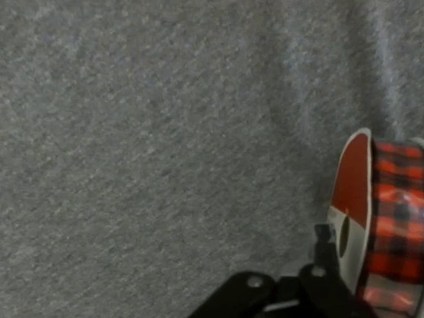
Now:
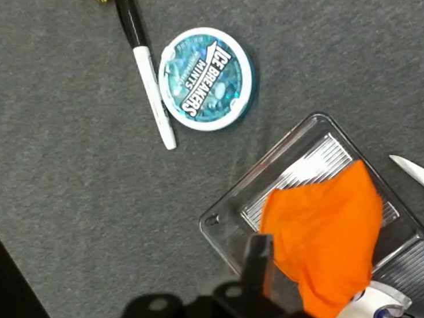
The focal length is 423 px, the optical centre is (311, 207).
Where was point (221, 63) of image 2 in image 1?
out of view
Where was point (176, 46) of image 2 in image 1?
out of view
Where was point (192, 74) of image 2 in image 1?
out of view
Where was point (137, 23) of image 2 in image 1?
out of view
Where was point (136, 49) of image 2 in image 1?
out of view
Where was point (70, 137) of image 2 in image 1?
out of view
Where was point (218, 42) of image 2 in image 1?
out of view
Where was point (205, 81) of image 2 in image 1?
out of view
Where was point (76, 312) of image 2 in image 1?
out of view
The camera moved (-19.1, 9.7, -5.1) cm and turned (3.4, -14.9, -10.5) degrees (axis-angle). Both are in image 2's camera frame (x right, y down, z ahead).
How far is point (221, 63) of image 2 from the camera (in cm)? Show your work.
Same point in image 1: out of view, so can't triangulate
Depth by eye: about 33.1 cm
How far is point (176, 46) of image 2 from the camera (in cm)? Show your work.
Same point in image 1: out of view, so can't triangulate
Depth by eye: about 33.5 cm
